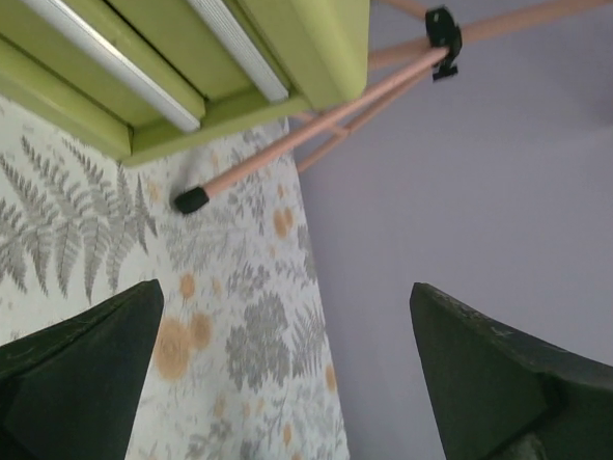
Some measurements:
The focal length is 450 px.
The depth of pixel (x=203, y=215) is 41.0 centimetres.
Along the camera's viewing axis, pixel (x=532, y=398) is 7.5 centimetres out.
Between pixel (x=46, y=310) and pixel (x=145, y=369), the one that comes first in depth is pixel (x=145, y=369).
